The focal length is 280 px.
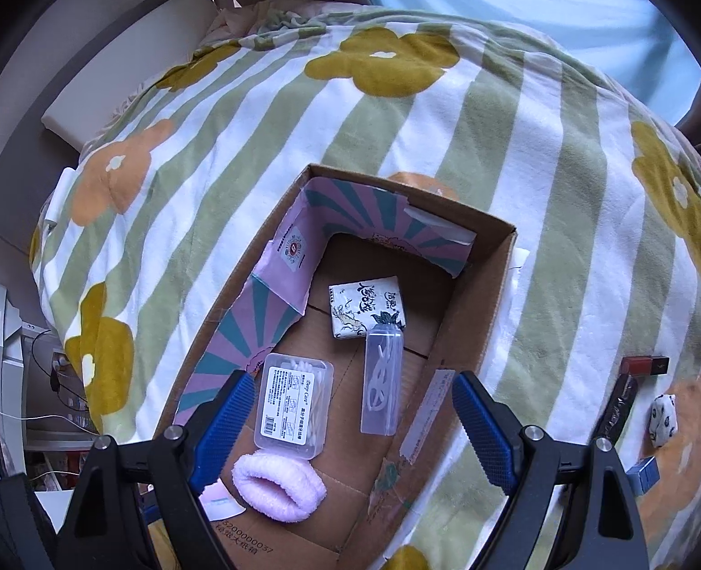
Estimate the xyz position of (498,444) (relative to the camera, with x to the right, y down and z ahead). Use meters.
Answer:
(0.044, 0.047, 0.064)

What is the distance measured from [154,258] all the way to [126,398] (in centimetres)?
19.9

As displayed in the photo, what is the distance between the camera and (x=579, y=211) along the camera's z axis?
235 mm

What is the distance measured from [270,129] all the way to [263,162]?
0.063 metres

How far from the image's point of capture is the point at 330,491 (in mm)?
202

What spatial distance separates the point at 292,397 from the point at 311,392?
1.7 cm

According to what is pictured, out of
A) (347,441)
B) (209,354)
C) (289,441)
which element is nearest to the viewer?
(209,354)

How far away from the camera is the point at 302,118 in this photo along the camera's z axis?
0.340 m

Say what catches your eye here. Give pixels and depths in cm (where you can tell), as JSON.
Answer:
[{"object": "tissue pack", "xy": [367, 308], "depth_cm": 23.6}, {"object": "clear cotton swab case", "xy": [295, 402]}, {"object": "open cardboard box", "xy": [487, 280], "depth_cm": 17.5}, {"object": "black stick-shaped pack", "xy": [618, 408]}, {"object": "fluffy pink band", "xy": [278, 484]}, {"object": "narrow clear case", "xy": [383, 380]}]

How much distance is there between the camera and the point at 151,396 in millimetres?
254

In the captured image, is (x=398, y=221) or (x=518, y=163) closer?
(x=398, y=221)

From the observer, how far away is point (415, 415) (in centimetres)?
18.2

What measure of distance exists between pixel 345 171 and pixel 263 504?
27.2 centimetres

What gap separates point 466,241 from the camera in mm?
188

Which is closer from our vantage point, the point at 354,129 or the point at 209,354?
the point at 209,354

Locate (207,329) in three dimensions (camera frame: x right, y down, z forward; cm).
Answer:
(-9.9, 3.0, 17.3)

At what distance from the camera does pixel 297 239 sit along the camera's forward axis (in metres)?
0.229

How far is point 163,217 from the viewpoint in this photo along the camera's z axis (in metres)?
0.336
